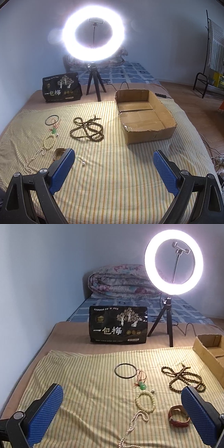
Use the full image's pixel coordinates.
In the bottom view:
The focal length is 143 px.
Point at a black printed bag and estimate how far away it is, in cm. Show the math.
Position in the image: (118, 327)
Edges: (88, 324), (147, 325)
Size in pixels = √((147 − 88)² + (325 − 324)²) = 59 px
True size ≈ 23.6 cm
Depth = focal length × true size / size in pixels = 143 × 23.6 / 59 = 57.2 cm
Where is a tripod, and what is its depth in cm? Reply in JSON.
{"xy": [169, 315], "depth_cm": 55.5}
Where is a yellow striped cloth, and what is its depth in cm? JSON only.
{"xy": [78, 384], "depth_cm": 39.4}
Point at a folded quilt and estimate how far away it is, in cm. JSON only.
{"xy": [120, 282], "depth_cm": 122.0}
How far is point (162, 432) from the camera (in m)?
0.27
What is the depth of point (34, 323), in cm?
50.8
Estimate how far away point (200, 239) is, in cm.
129.0
